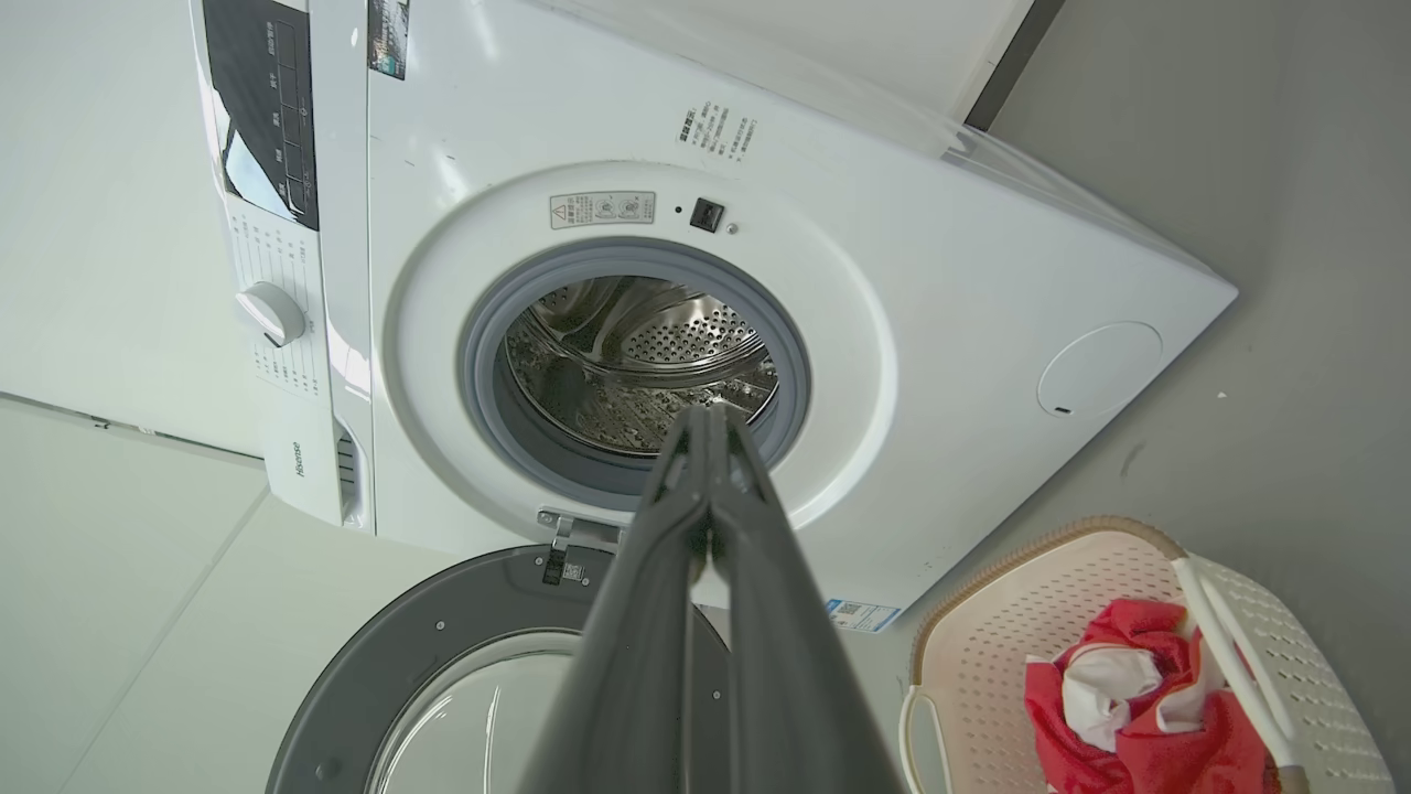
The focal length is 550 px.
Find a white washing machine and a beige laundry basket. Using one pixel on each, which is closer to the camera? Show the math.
White washing machine: at (570, 240), depth: about 44.0 cm
Beige laundry basket: at (1021, 610), depth: about 52.1 cm
Compare the depths: 44.0 < 52.1
Closer to the camera: white washing machine
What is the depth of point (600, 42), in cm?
33.6
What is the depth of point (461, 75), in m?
0.348
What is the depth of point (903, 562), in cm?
69.5
